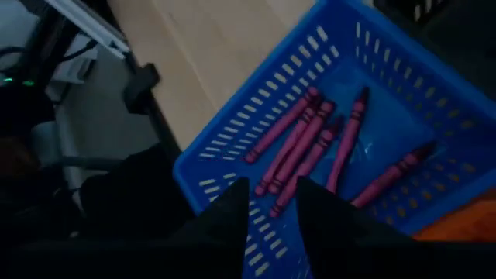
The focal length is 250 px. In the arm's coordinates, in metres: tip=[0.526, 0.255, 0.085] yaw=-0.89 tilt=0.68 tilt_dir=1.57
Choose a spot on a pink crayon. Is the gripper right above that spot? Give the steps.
Pink crayon: at (329, 132)
Going straight down, the gripper lands at: (327, 171)
Gap right in the picture ≈ 0.002 m
Gap up in the picture ≈ 0.028 m
Picture right, in the arm's axes = (cos(yaw), sin(yaw)) = (cos(-0.89), sin(-0.89)) = (0.629, -0.777)
Picture up, in the arm's axes = (-sin(yaw), cos(yaw)) = (0.777, 0.629)
Move = gap right * picture right + gap up * picture up = 0.002 * (0.629, -0.777) + 0.028 * (0.777, 0.629) = (0.023, 0.016) m
New position = tip + move = (0.526, 0.255) + (0.023, 0.016) = (0.549, 0.271) m
Distance to move = sqrt(0.023^2 + 0.016^2) = 0.028 m
Lined up (within 0.02 m)? 0.028 >= 0.02, so no
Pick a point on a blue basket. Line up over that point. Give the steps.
Blue basket: at (345, 53)
Going straight down, the gripper lands at: (327, 171)
Gap right in the picture ≈ 0.015 m
Gap up in the picture ≈ 0.080 m
Picture right, in the arm's axes = (cos(yaw), sin(yaw)) = (cos(-0.89), sin(-0.89)) = (0.629, -0.777)
Picture up, in the arm's axes = (-sin(yaw), cos(yaw)) = (0.777, 0.629)
Move = gap right * picture right + gap up * picture up = 0.015 * (0.629, -0.777) + 0.080 * (0.777, 0.629) = (0.072, 0.039) m
New position = tip + move = (0.526, 0.255) + (0.072, 0.039) = (0.598, 0.294) m
Distance to move = sqrt(0.072^2 + 0.039^2) = 0.082 m
Already lined up (within 0.02 m)? 0.082 >= 0.02, so no
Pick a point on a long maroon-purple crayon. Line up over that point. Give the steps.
Long maroon-purple crayon: at (311, 98)
Going straight down, the gripper lands at: (327, 171)
Gap right in the picture ≈ -0.010 m
Gap up in the picture ≈ 0.053 m
Picture right, in the arm's axes = (cos(yaw), sin(yaw)) = (cos(-0.89), sin(-0.89)) = (0.629, -0.777)
Picture up, in the arm's axes = (-sin(yaw), cos(yaw)) = (0.777, 0.629)
Move = gap right * picture right + gap up * picture up = -0.010 * (0.629, -0.777) + 0.053 * (0.777, 0.629) = (0.035, 0.041) m
New position = tip + move = (0.526, 0.255) + (0.035, 0.041) = (0.561, 0.296) m
Distance to move = sqrt(0.035^2 + 0.041^2) = 0.054 m
Already lined up (within 0.02 m)? 0.054 >= 0.02, so no
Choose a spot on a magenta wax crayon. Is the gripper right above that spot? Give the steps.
Magenta wax crayon: at (328, 105)
Going straight down, the gripper lands at: (327, 171)
Gap right in the picture ≈ 0.002 m
Gap up in the picture ≈ 0.046 m
Picture right, in the arm's axes = (cos(yaw), sin(yaw)) = (cos(-0.89), sin(-0.89)) = (0.629, -0.777)
Picture up, in the arm's axes = (-sin(yaw), cos(yaw)) = (0.777, 0.629)
Move = gap right * picture right + gap up * picture up = 0.002 * (0.629, -0.777) + 0.046 * (0.777, 0.629) = (0.037, 0.027) m
New position = tip + move = (0.526, 0.255) + (0.037, 0.027) = (0.563, 0.282) m
Distance to move = sqrt(0.037^2 + 0.027^2) = 0.046 m
Lined up (within 0.02 m)? 0.046 >= 0.02, so no
